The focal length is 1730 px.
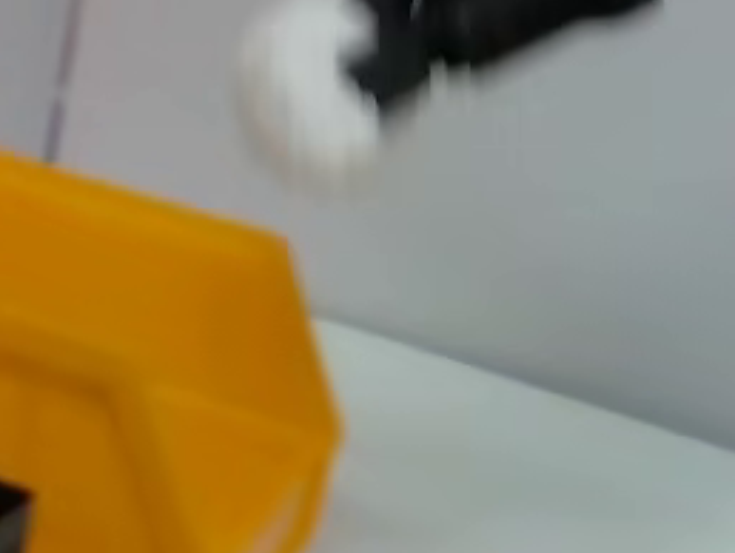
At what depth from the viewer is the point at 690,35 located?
826mm

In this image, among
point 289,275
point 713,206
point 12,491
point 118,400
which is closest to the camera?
point 12,491

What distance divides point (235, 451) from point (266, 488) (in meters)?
0.016

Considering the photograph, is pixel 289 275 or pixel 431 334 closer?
pixel 289 275

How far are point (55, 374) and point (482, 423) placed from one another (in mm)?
375

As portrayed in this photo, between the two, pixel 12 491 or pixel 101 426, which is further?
pixel 101 426

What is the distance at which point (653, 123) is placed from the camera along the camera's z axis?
83.9cm

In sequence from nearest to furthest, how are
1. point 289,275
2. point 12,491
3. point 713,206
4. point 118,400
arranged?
point 12,491 → point 118,400 → point 289,275 → point 713,206

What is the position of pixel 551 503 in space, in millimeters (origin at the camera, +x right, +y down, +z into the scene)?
(77, 95, 724)

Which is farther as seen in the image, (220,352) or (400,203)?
(400,203)

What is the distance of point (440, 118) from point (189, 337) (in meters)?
0.317

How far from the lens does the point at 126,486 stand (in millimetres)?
452

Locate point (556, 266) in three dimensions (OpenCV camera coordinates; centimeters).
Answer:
(9.4, -0.5, 86.5)

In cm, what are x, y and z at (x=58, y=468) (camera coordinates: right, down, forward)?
(-8.2, 5.1, 45.6)

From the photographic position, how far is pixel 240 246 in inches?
22.21

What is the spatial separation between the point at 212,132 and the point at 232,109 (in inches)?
0.64

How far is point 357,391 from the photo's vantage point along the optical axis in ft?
2.619

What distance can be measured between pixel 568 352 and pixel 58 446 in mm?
459

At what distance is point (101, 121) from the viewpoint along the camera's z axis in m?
0.900

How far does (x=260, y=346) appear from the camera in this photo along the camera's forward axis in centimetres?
57.2

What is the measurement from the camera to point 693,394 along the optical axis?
86.6 cm

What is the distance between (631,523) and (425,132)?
0.238 m

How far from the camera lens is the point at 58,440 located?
0.453 metres
